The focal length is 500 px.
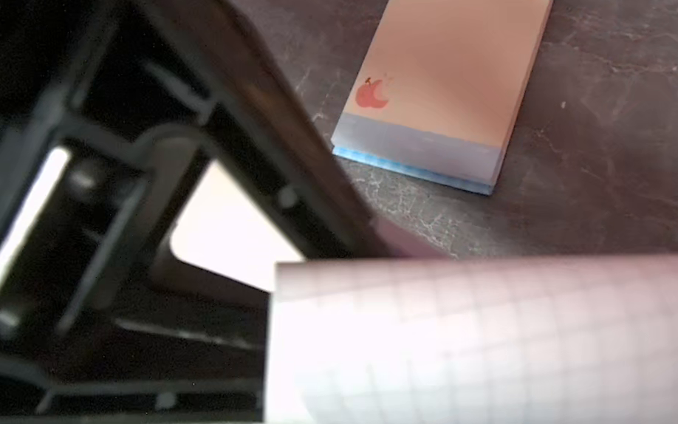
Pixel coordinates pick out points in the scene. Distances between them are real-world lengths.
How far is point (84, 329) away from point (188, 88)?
0.041 metres

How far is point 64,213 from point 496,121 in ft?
0.674

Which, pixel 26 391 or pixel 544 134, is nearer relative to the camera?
pixel 26 391

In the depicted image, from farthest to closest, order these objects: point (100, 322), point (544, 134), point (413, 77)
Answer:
point (413, 77) → point (544, 134) → point (100, 322)

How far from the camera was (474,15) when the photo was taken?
26.5cm

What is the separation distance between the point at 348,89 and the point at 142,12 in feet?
0.772

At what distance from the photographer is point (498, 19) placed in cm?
25.8

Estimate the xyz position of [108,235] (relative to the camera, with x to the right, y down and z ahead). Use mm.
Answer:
(-33, 3, 79)

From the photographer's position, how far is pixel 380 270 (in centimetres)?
8.2

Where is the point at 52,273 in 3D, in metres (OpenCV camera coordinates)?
(-0.041, 0.008, 0.079)

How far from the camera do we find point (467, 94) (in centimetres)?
25.0

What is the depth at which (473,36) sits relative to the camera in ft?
0.855

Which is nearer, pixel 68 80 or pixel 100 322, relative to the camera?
pixel 68 80

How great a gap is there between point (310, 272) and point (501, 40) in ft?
0.704

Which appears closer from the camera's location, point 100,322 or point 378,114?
point 100,322

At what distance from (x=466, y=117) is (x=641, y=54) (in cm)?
9.2

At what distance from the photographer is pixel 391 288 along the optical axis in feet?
0.263

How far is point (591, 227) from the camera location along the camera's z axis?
212 millimetres

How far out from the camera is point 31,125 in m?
0.065

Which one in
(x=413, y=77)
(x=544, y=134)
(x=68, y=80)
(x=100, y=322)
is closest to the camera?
(x=68, y=80)

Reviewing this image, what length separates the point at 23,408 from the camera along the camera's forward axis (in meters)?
0.079

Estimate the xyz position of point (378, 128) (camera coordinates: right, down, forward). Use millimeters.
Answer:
(23, -42, 265)
